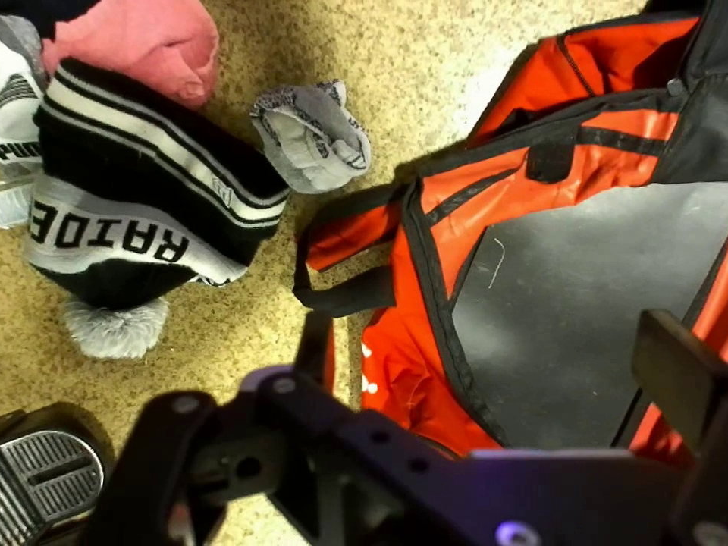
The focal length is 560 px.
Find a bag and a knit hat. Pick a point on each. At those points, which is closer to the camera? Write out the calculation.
Bag: pixel (661, 99), depth ≈ 39.4 cm
Knit hat: pixel (158, 194), depth ≈ 47.1 cm
Compare the depths: 39.4 < 47.1
Closer: bag
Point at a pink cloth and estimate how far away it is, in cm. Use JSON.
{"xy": [145, 39], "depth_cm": 43.7}
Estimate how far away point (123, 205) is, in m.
0.44
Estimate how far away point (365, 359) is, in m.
0.48
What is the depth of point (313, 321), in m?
0.15
